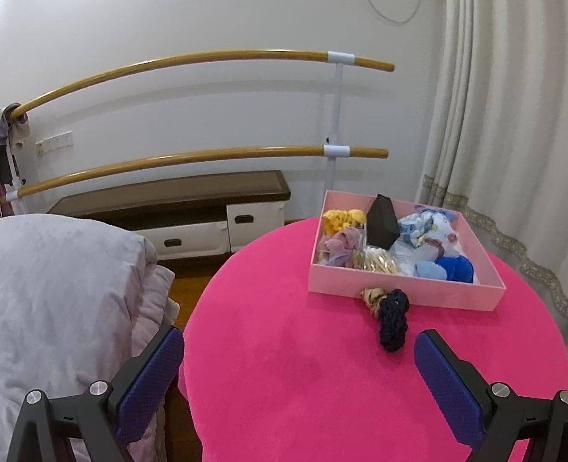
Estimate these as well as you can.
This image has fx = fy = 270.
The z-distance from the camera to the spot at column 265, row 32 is 1.18 meters.
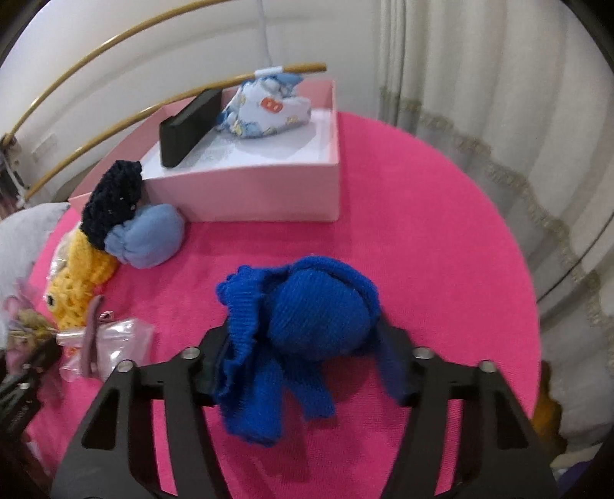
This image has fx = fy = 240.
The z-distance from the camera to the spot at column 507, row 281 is 0.12 meters.
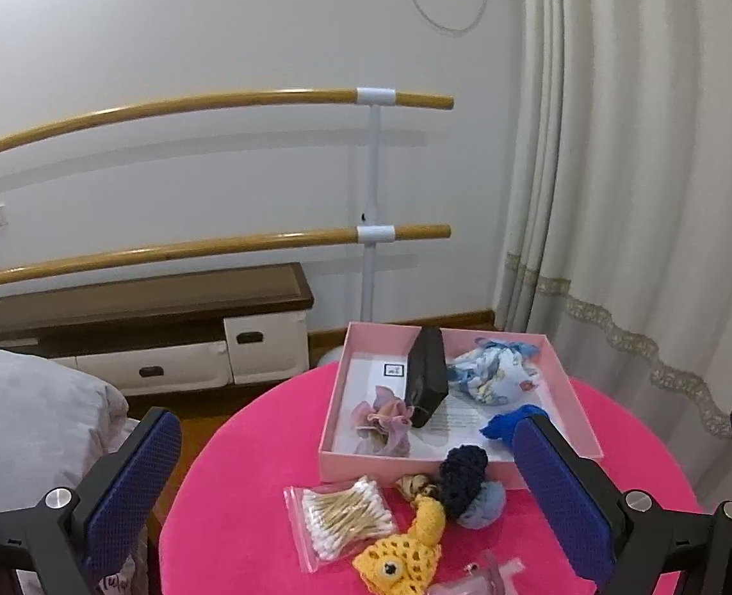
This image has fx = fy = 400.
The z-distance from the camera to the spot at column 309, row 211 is 1.58 meters.
